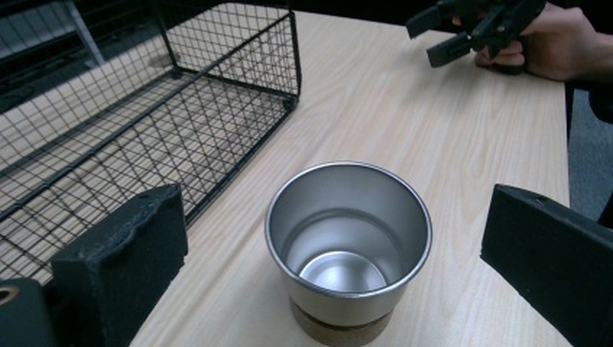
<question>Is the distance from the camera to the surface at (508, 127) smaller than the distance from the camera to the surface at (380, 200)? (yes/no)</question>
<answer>no</answer>
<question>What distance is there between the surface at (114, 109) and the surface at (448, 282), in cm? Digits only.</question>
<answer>40.8</answer>
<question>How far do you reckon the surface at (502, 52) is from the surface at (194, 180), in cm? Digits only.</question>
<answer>36.7</answer>
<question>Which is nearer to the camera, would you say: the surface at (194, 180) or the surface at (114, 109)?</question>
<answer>surface at (194, 180)</answer>
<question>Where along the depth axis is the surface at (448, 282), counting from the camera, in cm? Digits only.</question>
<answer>21.1</answer>
